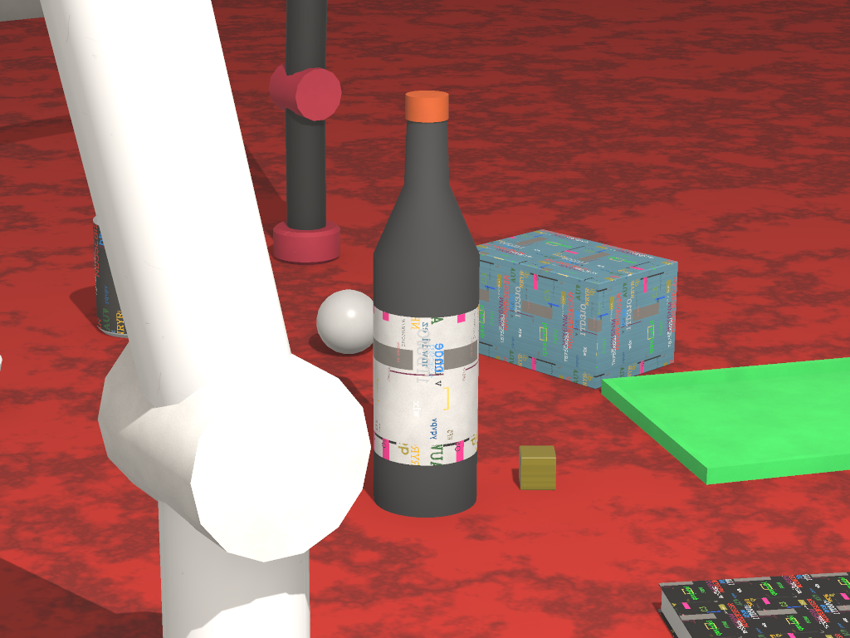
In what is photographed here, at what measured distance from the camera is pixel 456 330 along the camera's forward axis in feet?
4.67

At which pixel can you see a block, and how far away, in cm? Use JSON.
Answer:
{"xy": [537, 468], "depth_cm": 150.4}

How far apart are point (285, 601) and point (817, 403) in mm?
773

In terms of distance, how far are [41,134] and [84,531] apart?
1.44 metres

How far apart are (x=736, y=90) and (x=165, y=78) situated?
90.76 inches

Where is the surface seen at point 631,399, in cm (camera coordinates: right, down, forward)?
(17.0, 6.7, 167.0)

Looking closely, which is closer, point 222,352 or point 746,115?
point 222,352

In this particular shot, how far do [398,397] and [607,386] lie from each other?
12.77 inches

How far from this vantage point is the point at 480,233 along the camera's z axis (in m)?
2.26

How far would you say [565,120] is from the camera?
289.5 cm

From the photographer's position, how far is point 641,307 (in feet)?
5.77

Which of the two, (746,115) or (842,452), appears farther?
(746,115)

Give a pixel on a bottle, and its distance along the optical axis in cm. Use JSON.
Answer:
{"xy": [426, 332], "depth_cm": 141.7}

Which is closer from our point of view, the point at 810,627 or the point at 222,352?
the point at 222,352

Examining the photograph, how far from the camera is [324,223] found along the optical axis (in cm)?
213.8

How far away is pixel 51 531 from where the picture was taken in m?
1.43

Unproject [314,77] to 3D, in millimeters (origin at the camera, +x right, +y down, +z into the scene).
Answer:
(-114, -247, 2074)

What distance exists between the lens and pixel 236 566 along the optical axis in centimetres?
102.2

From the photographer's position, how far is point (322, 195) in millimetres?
2127
